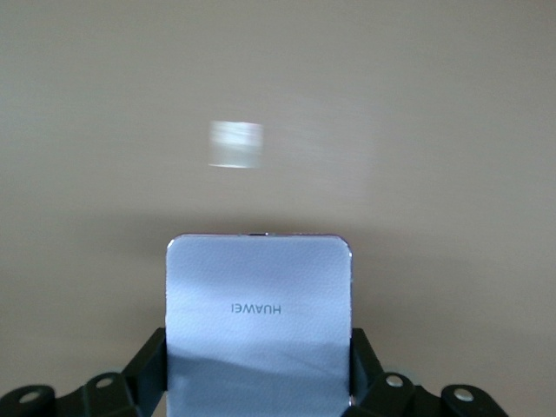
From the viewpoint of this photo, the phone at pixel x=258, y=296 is 0.13 meters away.
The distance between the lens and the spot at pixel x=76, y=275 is 0.23 meters.
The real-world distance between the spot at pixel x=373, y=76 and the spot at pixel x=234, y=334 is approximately 0.18 meters.
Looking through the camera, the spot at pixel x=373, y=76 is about 0.22 meters away.
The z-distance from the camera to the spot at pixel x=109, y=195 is 0.23 meters.
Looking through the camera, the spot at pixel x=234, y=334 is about 0.13 meters away.
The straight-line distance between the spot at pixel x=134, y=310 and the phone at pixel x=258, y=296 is 0.15 meters.
